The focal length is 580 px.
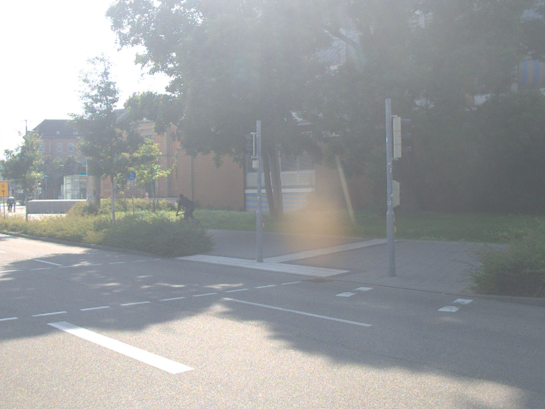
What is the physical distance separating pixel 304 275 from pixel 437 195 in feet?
72.2

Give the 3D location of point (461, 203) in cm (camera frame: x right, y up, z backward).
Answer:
(1078, 2, -3341)

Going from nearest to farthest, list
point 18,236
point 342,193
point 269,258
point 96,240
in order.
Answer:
point 269,258 → point 96,240 → point 18,236 → point 342,193

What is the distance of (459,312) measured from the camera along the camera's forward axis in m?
8.28

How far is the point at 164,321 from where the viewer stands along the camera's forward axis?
761 centimetres

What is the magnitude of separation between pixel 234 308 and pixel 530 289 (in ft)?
15.7

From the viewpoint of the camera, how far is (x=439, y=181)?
3081 cm

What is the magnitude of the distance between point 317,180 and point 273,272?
83.5 feet

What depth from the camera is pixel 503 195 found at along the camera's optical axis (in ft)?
86.8

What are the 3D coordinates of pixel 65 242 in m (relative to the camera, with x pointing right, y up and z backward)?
(-8.34, -1.47, -22.89)

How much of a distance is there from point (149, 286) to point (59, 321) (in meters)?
3.34

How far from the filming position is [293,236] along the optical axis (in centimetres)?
2100

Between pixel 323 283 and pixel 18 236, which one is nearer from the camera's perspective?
pixel 323 283

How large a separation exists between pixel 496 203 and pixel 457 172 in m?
3.99

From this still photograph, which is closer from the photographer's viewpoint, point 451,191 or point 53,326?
point 53,326

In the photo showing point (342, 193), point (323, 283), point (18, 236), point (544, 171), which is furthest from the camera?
point (342, 193)

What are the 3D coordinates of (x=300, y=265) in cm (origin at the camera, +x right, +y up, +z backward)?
(66, -140, -1390)

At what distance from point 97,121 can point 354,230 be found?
9.87m

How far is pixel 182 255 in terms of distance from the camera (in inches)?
666

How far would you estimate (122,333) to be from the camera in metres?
6.99

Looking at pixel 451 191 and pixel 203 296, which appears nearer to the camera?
pixel 203 296

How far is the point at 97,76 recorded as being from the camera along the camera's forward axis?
21.2 m

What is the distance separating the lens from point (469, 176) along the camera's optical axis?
1066 inches
